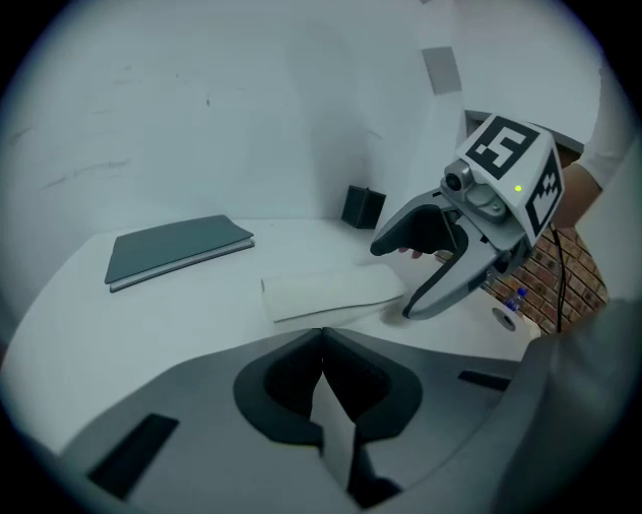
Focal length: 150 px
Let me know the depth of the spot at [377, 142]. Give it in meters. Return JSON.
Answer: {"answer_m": 0.448}
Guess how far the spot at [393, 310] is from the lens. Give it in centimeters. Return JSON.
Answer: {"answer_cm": 18.1}
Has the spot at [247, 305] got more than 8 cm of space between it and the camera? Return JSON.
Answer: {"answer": true}
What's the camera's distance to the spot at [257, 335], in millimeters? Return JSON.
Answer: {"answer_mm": 121}
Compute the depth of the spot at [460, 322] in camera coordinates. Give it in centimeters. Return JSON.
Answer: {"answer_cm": 17.5}
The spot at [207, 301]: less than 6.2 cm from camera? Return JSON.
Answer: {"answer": false}
